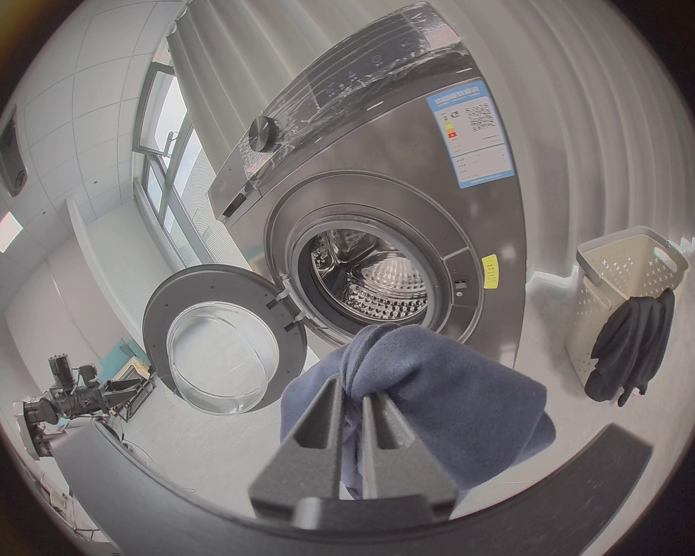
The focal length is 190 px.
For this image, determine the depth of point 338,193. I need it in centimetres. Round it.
27 cm.

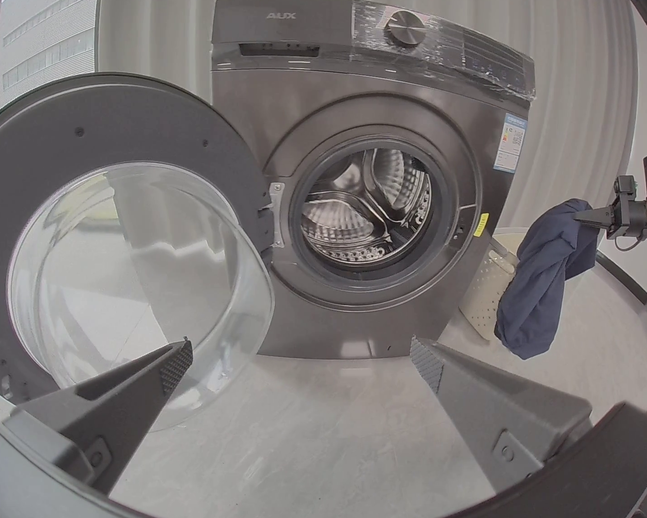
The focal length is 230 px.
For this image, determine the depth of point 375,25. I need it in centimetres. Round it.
24 cm.

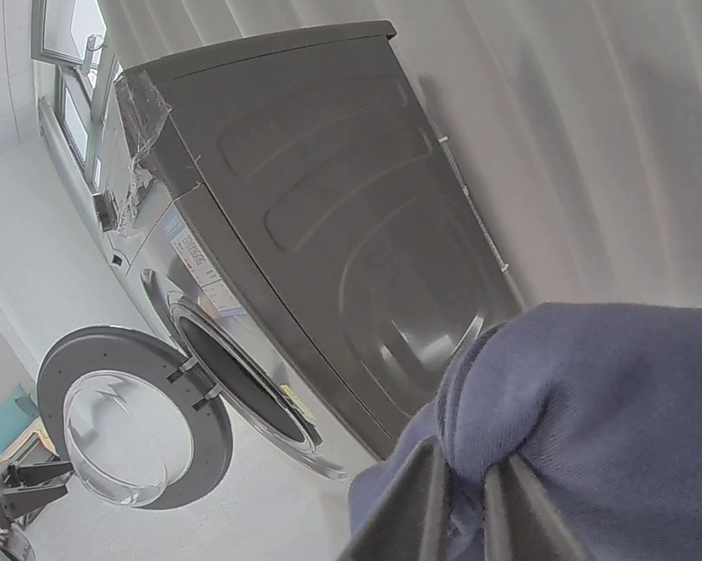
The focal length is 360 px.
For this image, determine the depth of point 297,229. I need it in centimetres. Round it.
36 cm.

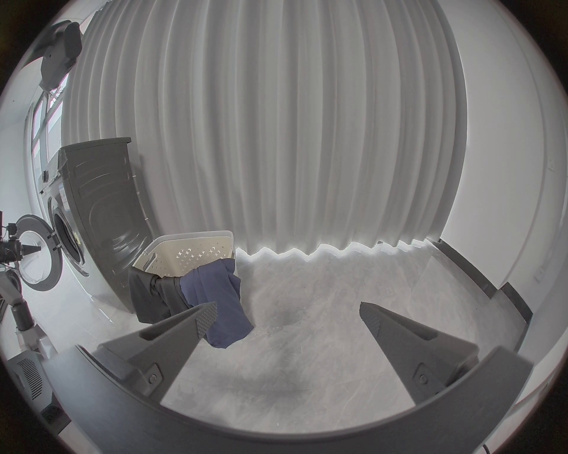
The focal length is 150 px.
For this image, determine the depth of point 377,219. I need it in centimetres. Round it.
93 cm.

